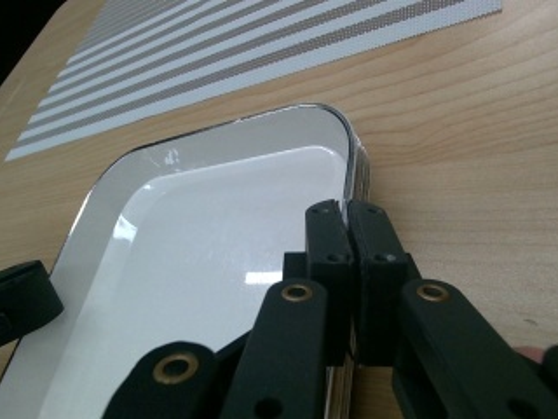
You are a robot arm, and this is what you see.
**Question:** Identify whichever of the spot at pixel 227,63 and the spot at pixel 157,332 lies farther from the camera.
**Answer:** The spot at pixel 227,63

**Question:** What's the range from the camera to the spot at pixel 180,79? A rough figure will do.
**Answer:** 29 cm

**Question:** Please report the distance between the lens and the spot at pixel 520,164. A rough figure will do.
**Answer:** 12 cm

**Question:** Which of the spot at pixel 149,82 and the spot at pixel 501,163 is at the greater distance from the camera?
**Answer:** The spot at pixel 149,82

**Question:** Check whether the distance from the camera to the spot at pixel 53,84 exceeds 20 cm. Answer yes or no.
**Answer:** Yes

